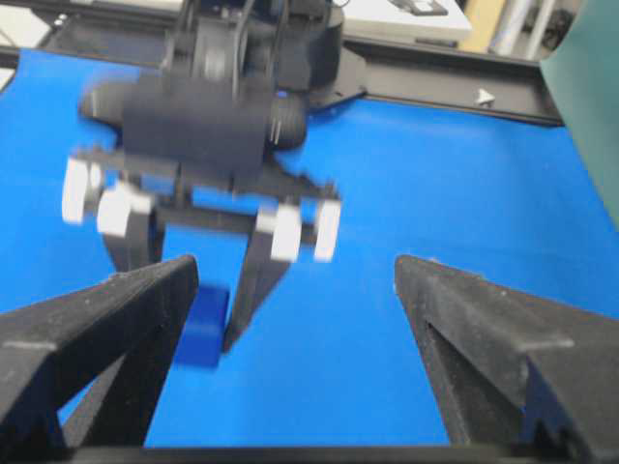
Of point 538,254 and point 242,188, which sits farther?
point 538,254

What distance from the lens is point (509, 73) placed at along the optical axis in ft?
2.992

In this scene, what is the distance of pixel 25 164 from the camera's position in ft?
1.944

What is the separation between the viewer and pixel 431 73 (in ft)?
2.856

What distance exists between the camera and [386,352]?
1.635 feet

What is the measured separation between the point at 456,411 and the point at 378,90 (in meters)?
0.718

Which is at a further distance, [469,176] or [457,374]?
[469,176]

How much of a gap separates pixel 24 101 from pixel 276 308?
37.8 cm

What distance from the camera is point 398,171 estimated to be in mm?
687

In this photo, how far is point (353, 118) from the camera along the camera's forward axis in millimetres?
752

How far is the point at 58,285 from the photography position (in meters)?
0.491

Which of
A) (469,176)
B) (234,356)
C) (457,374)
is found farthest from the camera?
(469,176)

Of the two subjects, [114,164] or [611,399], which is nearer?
[611,399]

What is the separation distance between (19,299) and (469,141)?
52.3 centimetres

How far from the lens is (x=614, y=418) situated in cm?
7.7

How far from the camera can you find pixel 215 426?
423 millimetres

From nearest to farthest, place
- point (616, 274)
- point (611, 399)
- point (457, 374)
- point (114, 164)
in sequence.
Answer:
1. point (611, 399)
2. point (457, 374)
3. point (114, 164)
4. point (616, 274)

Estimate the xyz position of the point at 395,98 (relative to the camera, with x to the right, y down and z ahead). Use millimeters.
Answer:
(113, -178, 787)

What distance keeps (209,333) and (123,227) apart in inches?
2.50

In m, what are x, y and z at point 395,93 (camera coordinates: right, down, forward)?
(0.116, -0.189, 0.809)

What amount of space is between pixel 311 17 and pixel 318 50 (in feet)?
0.127

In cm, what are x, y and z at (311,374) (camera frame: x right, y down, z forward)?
(0.5, 10.1, 47.0)

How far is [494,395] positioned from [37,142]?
1.954ft
